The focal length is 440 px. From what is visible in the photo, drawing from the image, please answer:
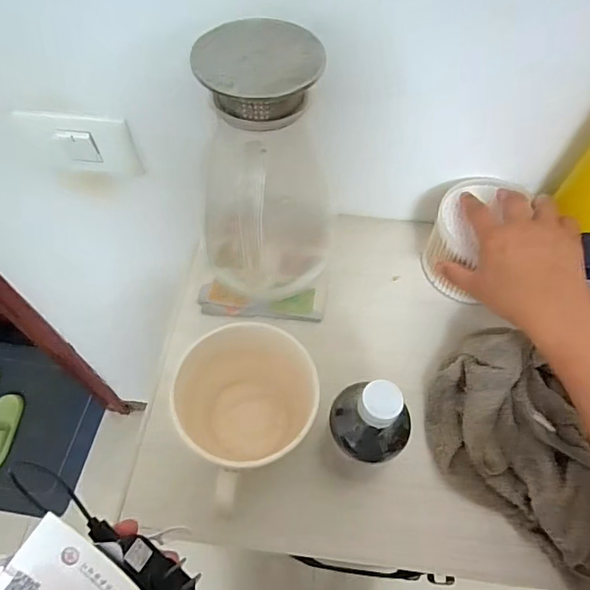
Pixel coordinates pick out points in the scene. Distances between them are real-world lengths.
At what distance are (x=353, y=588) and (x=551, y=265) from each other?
1.092m

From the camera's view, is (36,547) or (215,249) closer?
(36,547)

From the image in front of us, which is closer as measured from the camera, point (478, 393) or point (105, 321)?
point (478, 393)

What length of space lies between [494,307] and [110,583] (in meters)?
0.318

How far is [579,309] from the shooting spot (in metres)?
0.309

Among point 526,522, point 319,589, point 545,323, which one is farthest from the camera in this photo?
point 319,589

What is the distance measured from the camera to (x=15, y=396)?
1318 mm

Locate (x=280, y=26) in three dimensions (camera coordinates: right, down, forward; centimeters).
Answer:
(-1.1, -19.2, 31.5)

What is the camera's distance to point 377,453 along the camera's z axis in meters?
0.307

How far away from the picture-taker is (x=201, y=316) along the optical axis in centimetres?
45.1

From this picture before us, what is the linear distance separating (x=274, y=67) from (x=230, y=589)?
1.190 m

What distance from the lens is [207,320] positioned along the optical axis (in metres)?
0.449

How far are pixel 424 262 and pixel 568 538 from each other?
0.274 m

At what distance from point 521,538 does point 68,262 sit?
39.94 inches

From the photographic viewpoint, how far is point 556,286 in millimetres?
324

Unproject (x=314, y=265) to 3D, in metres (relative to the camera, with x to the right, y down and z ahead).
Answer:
(0.021, -0.032, 0.475)

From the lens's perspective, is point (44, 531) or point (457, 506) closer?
point (44, 531)

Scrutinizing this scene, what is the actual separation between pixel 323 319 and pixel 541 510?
0.791 ft

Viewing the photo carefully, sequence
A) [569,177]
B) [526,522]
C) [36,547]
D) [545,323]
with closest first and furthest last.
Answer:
[36,547] → [545,323] → [526,522] → [569,177]

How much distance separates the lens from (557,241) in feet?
1.166

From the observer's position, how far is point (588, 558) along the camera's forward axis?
317mm

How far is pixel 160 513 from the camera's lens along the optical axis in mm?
376

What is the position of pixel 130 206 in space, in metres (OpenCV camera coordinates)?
(-0.397, -0.212, 1.062)
